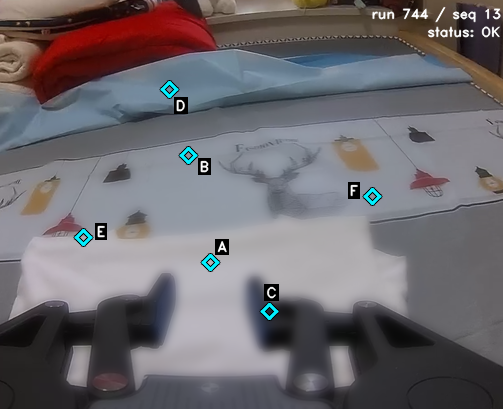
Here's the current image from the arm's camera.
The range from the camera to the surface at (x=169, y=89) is 0.82 meters.
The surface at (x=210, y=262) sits 0.42 meters from the camera.
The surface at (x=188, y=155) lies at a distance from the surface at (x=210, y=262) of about 0.29 meters.
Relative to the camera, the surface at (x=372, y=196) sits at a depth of 0.49 meters.
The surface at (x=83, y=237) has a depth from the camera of 0.45 meters.
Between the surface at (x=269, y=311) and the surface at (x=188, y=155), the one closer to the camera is the surface at (x=269, y=311).
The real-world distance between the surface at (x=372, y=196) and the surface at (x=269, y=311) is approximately 0.44 meters.
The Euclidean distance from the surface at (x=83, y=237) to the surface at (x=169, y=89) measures 0.50 meters.
